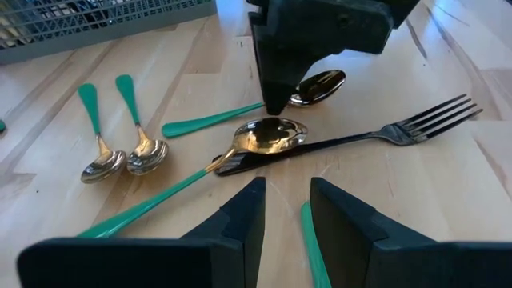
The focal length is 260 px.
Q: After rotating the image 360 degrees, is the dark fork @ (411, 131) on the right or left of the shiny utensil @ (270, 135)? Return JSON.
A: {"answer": "right"}
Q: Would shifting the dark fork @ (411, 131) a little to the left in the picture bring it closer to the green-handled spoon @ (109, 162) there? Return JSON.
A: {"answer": "yes"}
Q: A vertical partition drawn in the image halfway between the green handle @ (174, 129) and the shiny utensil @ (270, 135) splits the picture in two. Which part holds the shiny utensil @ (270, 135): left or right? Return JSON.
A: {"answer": "right"}
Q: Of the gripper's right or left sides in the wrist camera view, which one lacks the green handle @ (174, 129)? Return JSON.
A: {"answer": "right"}
